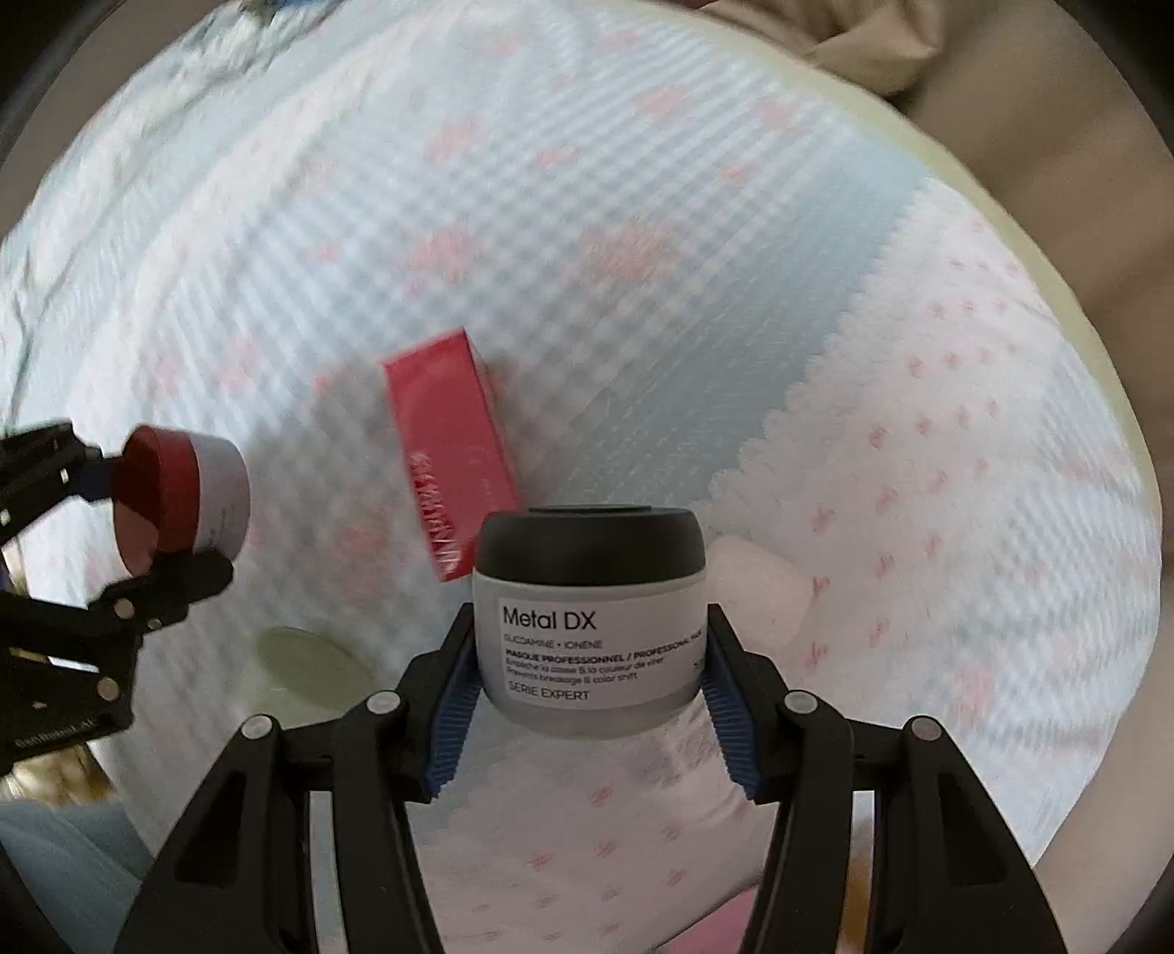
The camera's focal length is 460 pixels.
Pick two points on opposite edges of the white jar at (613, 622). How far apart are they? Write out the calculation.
Real span ≈ 4.9 cm
Edge pixels: (475, 624), (705, 621)
Span in pixels = √((705 - 475)² + (624 - 621)²) = 230 px
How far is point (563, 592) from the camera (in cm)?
8.2
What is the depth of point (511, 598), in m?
0.09
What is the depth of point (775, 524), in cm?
20.4
